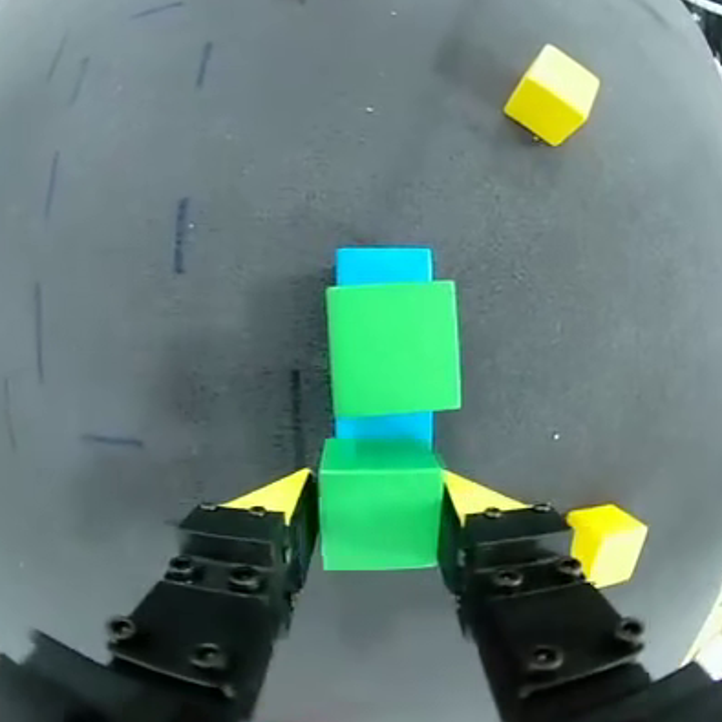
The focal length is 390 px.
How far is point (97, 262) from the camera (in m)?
0.14
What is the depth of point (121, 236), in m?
0.14
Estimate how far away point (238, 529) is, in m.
0.07
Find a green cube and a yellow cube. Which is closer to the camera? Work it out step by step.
Green cube: pixel (390, 331), depth ≈ 8.6 cm
Yellow cube: pixel (552, 97), depth ≈ 12.4 cm
Comparison: 8.6 < 12.4
Closer to the camera: green cube
